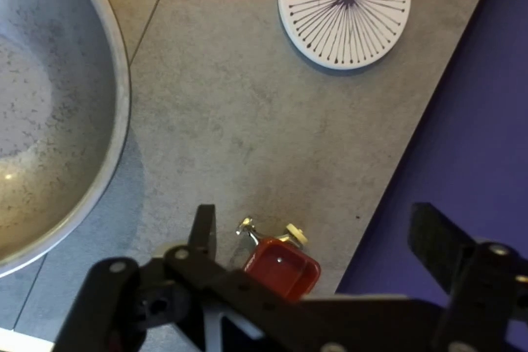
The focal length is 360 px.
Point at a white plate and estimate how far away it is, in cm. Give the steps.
Pixel: (345, 36)
Endpoints: (287, 34), (401, 34)
Size in the image = 401 - 287 = 114 px
True size: about 8.9 cm
Distance from the camera = focal length * true size / size in the image = 360 * 8.9 / 114 = 28.1 cm
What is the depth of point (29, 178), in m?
0.239
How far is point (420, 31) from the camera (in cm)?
28.8
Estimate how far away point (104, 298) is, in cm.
9.4
